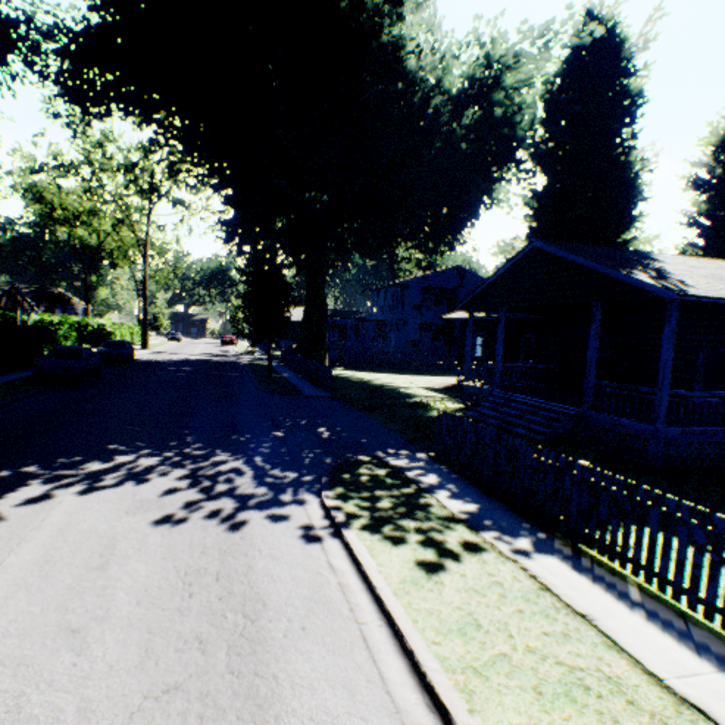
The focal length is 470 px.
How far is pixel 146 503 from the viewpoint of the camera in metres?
7.66

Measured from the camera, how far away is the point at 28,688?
3625 mm

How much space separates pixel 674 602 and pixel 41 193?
6452cm

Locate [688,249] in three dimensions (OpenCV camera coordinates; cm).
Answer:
(1972, -682, 3041)

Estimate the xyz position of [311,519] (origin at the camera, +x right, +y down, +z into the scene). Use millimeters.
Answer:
(-869, 2599, 7634)

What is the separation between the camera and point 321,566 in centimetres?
612

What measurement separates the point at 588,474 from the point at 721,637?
2463mm

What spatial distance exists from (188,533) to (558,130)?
26.0 m

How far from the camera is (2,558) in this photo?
5539mm

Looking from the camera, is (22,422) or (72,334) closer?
(22,422)

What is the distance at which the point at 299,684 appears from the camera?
4028 mm

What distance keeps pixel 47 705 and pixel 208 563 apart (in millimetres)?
2457

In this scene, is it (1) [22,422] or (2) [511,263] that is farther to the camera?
(2) [511,263]

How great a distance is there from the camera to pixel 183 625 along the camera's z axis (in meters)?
4.63

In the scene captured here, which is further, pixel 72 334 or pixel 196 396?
pixel 72 334

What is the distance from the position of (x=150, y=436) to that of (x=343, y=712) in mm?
10101

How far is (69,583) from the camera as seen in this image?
16.9 ft

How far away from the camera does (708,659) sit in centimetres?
482

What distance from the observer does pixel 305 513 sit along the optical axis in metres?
7.86

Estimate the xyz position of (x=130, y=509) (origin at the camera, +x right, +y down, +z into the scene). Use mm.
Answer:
(-3805, 2412, 7360)

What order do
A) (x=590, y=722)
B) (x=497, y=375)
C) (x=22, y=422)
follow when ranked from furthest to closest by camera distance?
(x=497, y=375), (x=22, y=422), (x=590, y=722)

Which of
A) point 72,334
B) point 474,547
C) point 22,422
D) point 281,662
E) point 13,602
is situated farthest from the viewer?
point 72,334

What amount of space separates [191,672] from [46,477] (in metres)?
6.38
